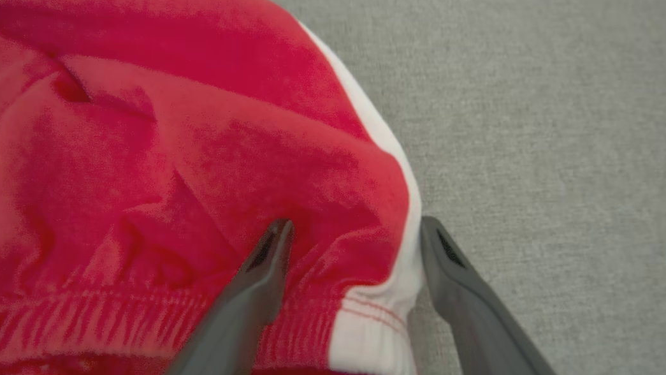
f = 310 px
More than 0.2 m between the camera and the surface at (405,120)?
Nope.
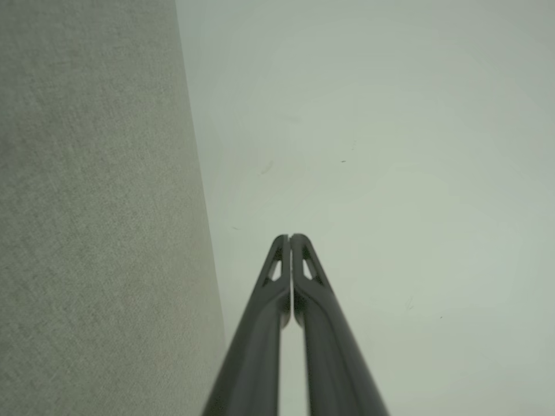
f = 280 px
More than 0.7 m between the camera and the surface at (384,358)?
Yep.
